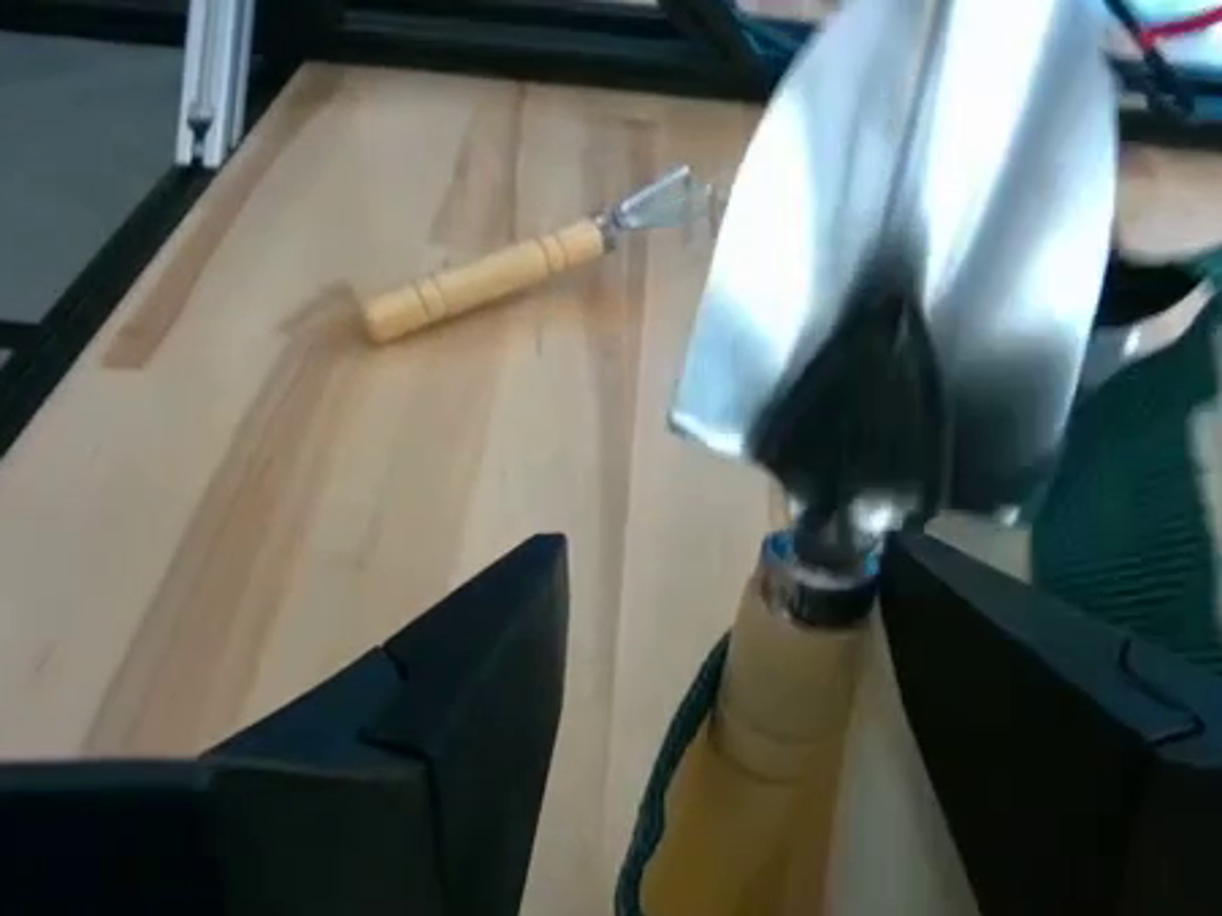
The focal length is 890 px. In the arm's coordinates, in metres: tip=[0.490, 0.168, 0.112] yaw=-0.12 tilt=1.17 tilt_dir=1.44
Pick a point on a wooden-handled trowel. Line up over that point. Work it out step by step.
Wooden-handled trowel: at (898, 245)
Where the gripper would land: (690, 912)
Error right in the picture ≈ 0.014 m
Error up in the picture ≈ 0.016 m
Picture right, in the arm's axes = (cos(yaw), sin(yaw)) = (cos(-0.12), sin(-0.12)) = (0.993, -0.120)
Picture up, in the arm's axes = (-sin(yaw), cos(yaw)) = (0.120, 0.993)
Move = error right × picture right + error up × picture up = 0.014 × (0.993, -0.120) + 0.016 × (0.120, 0.993) = (0.016, 0.014) m
New position = tip + move = (0.490, 0.168) + (0.016, 0.014) = (0.506, 0.182) m
Length of the move = √(0.016² + 0.014²) = 0.021 m
Lined up already (within 0.02 m)? 0.021 ≥ 0.02, so no
